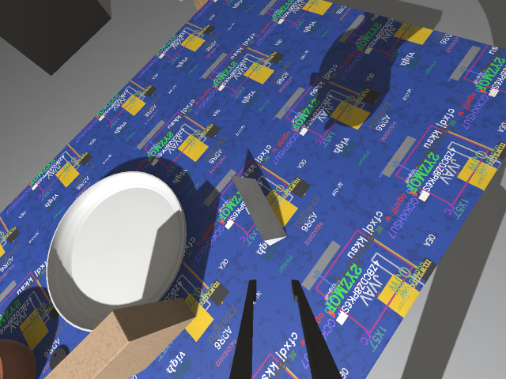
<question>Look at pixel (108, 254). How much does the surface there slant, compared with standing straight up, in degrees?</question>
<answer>~90°</answer>
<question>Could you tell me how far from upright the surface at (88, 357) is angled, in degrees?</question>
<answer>~90°</answer>
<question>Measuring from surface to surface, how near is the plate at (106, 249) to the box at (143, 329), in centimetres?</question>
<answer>~1 cm</answer>
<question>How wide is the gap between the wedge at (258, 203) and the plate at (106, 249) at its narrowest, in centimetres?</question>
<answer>~9 cm</answer>
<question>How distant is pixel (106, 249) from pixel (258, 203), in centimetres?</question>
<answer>~25 cm</answer>
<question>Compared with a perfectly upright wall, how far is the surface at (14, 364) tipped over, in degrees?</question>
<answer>~7°</answer>
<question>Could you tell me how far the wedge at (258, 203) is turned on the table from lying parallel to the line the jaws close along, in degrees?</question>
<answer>~63°</answer>
